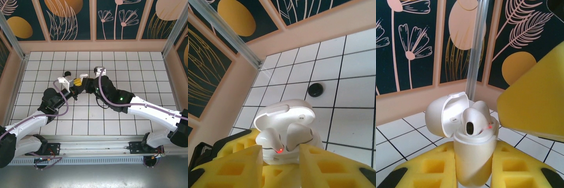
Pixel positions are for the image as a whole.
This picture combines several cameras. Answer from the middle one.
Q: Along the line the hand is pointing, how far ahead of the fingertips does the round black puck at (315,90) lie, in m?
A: 0.372
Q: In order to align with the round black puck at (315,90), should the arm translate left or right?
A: right
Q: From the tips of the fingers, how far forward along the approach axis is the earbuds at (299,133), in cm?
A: 1.1
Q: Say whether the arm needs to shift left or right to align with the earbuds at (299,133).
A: right
